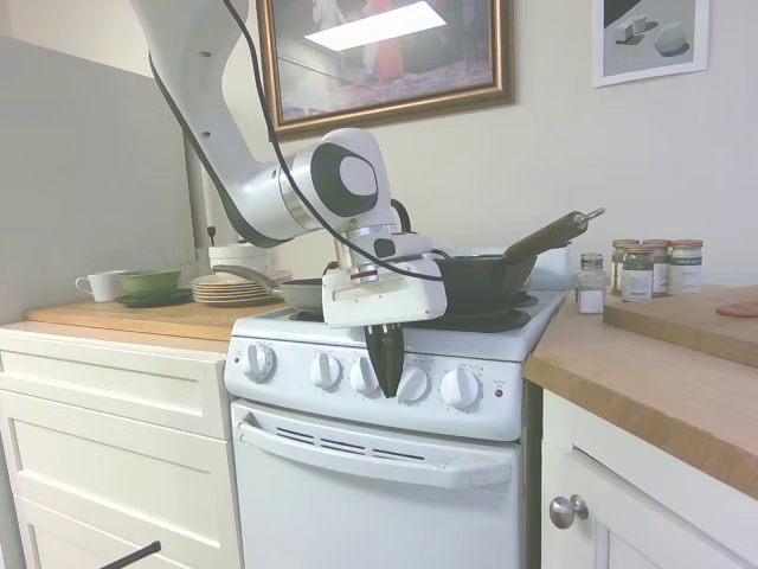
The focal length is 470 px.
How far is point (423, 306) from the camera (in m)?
0.551
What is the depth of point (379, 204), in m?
0.596
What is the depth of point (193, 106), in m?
0.496
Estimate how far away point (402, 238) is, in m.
0.564
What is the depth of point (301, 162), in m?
0.509
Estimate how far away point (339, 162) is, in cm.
50.9
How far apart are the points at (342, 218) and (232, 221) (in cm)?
13.9
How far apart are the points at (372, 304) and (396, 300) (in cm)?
4.2
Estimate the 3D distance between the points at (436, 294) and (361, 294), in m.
0.112
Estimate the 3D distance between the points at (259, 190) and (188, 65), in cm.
14.0
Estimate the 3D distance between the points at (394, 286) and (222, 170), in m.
0.244
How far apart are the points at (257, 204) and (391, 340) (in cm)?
23.5
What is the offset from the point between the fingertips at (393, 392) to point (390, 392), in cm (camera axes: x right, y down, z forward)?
-0.5, -0.2, -1.0
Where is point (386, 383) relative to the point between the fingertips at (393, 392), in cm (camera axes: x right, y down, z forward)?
-1.0, -1.4, -0.5
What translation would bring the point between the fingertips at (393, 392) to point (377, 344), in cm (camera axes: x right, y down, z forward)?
-2.2, -6.5, -0.5
